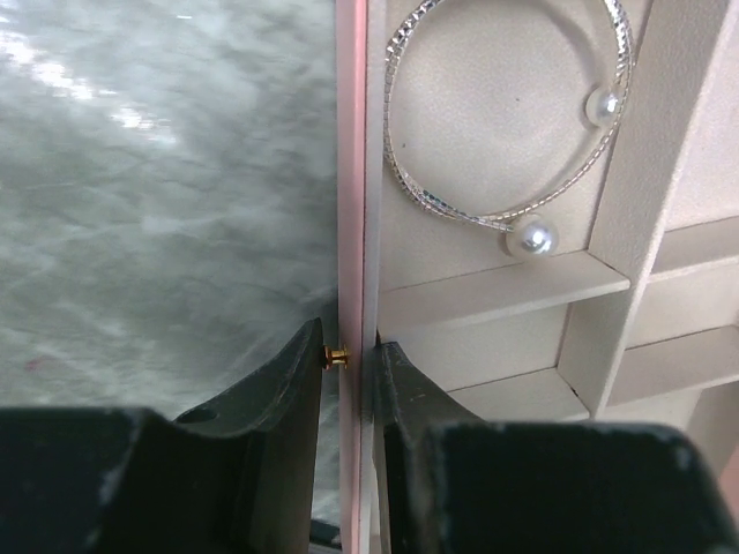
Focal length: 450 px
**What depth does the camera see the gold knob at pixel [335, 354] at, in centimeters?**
14.5 cm

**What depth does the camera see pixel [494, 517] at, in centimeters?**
3.0 cm

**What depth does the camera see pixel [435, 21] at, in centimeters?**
11.9 cm

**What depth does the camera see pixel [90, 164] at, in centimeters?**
12.1 cm

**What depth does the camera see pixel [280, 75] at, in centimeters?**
12.0 cm

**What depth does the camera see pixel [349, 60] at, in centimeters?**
10.1 cm

